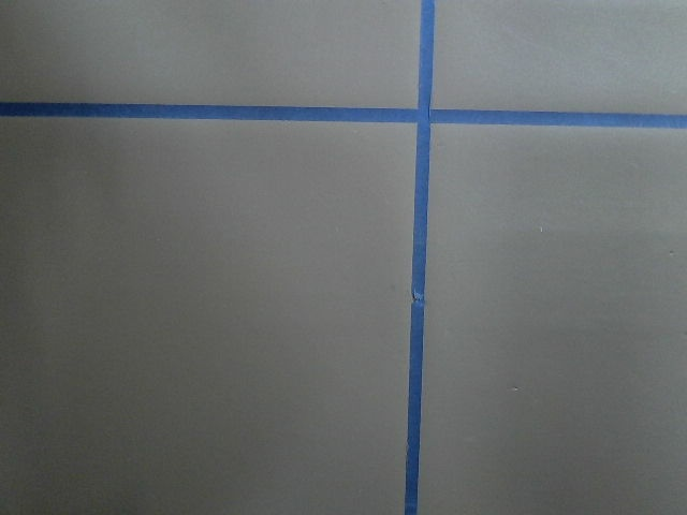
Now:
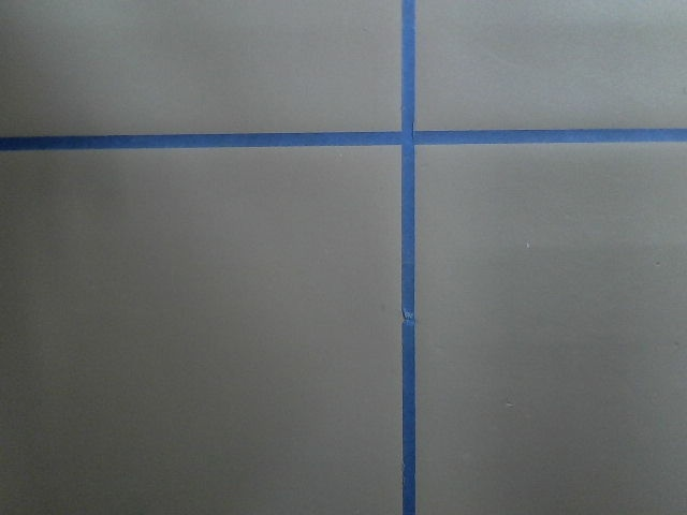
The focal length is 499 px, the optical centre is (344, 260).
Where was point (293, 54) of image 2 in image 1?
[309, 25]
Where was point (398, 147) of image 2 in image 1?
[414, 125]
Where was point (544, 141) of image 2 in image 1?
[562, 123]
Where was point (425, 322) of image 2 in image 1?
[435, 304]
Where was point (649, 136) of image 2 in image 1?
[669, 122]
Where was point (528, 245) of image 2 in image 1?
[542, 229]
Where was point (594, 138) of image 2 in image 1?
[612, 123]
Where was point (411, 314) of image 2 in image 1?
[421, 296]
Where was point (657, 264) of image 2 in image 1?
[670, 252]
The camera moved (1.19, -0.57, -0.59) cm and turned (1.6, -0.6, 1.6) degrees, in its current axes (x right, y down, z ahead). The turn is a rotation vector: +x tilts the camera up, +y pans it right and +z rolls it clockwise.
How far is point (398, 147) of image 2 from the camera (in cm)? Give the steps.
Match in image 1: (414, 125)
Lens distortion: small
Without the rotation = (414, 125) rotated by (-1.6, 0.6, -1.6) degrees = (415, 138)
Shift in x = 415 - 398 = 17 px
Pixels from centre = 415 - 344 = 71 px
Depth = (focal length · move right - pixels from centre · move ahead) / shift = (499 · 1.19 - 71 · (-0.59)) / 17 = (593.81 - (-41.89)) / 17 = 635.7 / 17 = 37.4 cm
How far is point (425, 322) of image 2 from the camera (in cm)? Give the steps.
Match in image 1: (435, 304)
Lens distortion: small
Without the rotation = (435, 304) rotated by (-1.6, 0.6, -1.6) degrees = (442, 316)
Shift in x = 442 - 425 = 17 px
Pixels from centre = 442 - 344 = 98 px
Depth = (focal length · move right - pixels from centre · move ahead) / shift = (499 · 1.19 - 98 · (-0.59)) / 17 = (593.81 - (-57.82)) / 17 = 651.63 / 17 = 38.3 cm
